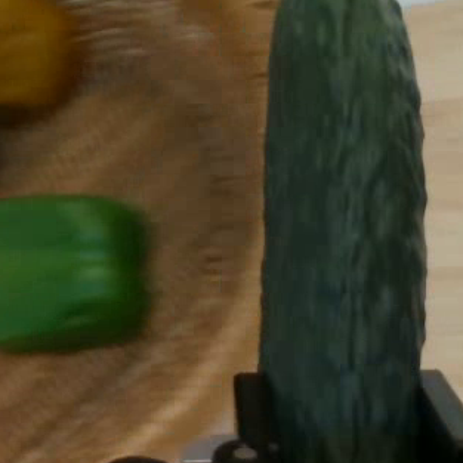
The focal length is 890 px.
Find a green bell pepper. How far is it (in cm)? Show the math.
Pixel: (48, 274)
Endpoints: (47, 195), (51, 350)
Apparent span = sqrt((51 - 47)^2 + (350 - 195)^2) = 155 px
Physical span ≈ 6.7 cm
Depth = focal length * physical span / apparent span = 890 * 6.7 / 155 = 38.5 cm
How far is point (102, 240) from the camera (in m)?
0.362
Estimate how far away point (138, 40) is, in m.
0.417
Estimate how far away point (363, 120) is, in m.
0.161
